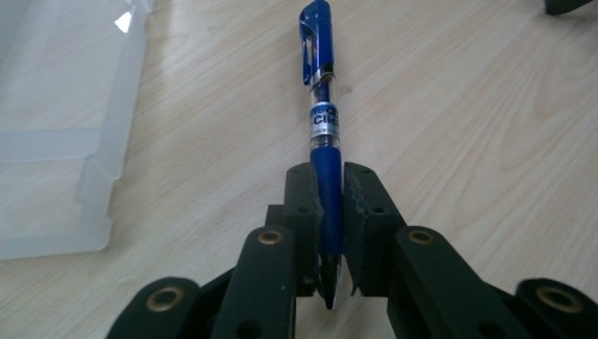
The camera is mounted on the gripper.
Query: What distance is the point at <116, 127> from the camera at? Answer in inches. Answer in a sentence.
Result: Relative to the camera, the point at <116, 127> sits at a depth of 5.3 inches.
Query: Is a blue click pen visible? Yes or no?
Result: yes
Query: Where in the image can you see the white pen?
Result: No white pen in view, so I can't say.
